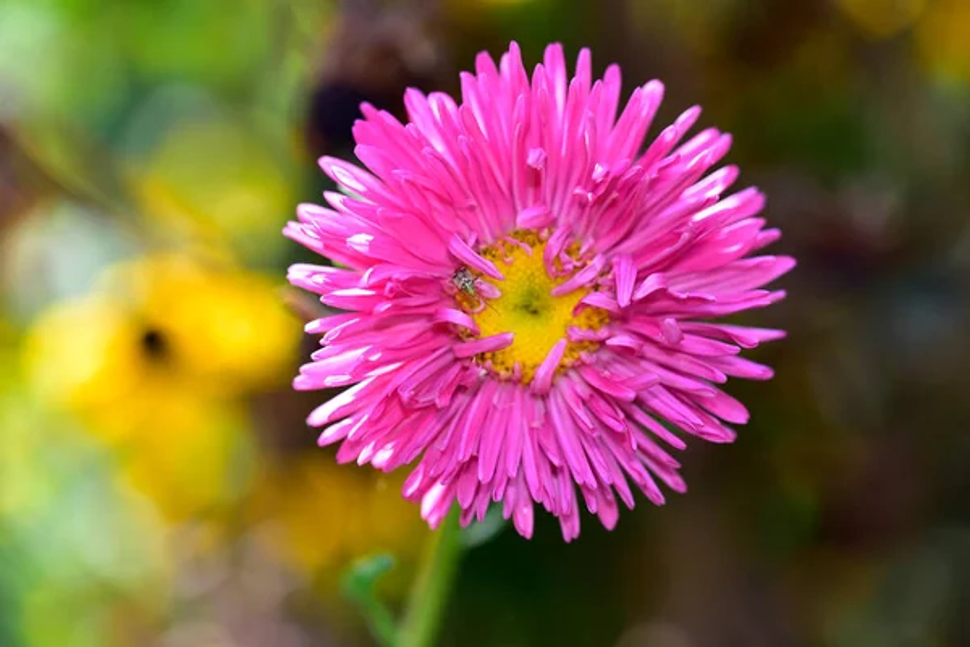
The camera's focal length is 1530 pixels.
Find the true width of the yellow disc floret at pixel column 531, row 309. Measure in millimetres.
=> About 20 millimetres across.
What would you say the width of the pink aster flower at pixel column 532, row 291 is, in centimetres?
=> It measures about 6.4 centimetres.
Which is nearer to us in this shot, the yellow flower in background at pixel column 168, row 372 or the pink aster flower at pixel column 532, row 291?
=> The pink aster flower is closer to the camera.
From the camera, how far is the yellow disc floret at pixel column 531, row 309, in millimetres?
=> About 207 millimetres.
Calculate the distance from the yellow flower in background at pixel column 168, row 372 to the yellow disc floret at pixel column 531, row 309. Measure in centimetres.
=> approx 13.2 centimetres
